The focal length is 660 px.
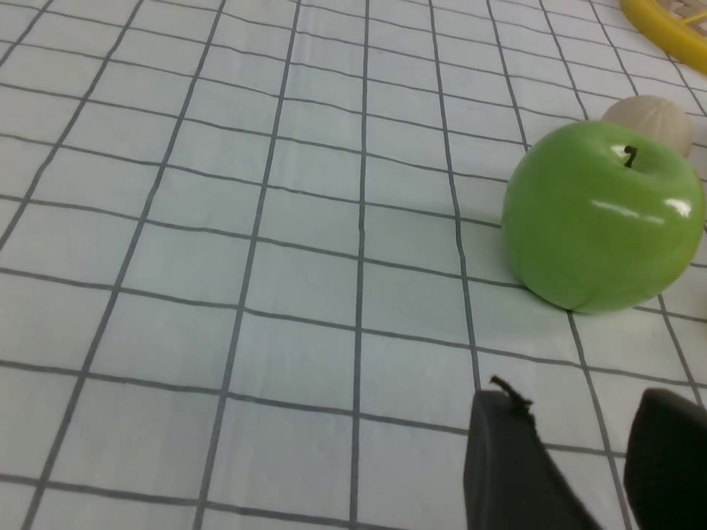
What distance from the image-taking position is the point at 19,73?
32.8 centimetres

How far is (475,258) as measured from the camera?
312mm

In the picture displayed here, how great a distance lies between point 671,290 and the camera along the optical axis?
0.329 meters

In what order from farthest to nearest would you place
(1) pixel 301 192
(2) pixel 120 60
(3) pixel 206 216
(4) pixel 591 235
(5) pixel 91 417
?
(2) pixel 120 60 > (1) pixel 301 192 > (3) pixel 206 216 > (4) pixel 591 235 > (5) pixel 91 417

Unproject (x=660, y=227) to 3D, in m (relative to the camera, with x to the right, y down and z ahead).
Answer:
(0.115, -0.014, 0.256)

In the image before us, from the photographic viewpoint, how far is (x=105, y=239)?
0.265 m

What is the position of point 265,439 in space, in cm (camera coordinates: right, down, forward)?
(-3.0, 5.9, 22.1)

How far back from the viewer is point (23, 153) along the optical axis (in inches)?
11.39

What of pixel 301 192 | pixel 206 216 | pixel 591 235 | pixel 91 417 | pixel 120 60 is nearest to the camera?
pixel 91 417

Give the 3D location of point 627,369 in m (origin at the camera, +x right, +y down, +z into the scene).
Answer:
(0.114, 0.044, 0.284)

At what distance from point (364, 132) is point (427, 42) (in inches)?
5.07

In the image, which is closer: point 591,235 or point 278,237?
point 591,235

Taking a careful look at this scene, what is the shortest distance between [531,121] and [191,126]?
0.677 ft

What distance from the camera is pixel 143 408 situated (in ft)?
0.717

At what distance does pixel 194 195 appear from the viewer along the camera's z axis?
0.974 feet

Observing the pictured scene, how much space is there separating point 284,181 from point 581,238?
137 mm

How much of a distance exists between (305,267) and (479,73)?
228 millimetres

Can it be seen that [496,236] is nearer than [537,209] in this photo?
No

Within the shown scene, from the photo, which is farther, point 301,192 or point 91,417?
point 301,192

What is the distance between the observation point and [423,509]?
0.218m

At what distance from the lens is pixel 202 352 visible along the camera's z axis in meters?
0.239

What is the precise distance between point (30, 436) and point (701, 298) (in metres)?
0.298

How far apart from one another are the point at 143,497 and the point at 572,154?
0.200 metres
